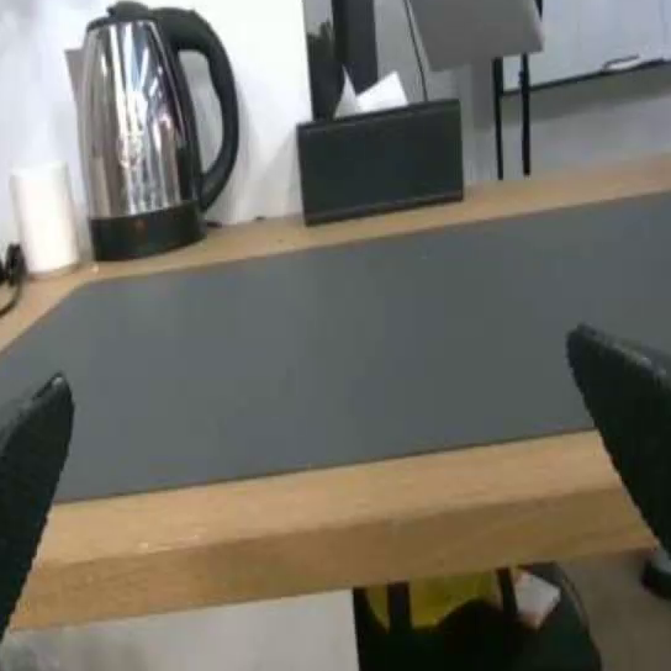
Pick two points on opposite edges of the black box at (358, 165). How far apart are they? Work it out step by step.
True span ≈ 20.0 cm
Opposite edges: (299, 176), (461, 148)
Apparent span = √((461 − 299)² + (176 − 148)²) = 164 px
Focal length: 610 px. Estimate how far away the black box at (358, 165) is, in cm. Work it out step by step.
Distance from the camera = focal length × true span ÷ apparent span = 610 × 20.0 ÷ 164 = 74.4 cm
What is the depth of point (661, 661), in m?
1.141
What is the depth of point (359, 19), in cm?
92.4
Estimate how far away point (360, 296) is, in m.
0.438
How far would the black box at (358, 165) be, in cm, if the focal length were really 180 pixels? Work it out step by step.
Distance from the camera = focal length × true span ÷ apparent span = 180 × 20.0 ÷ 164 = 22.0 cm
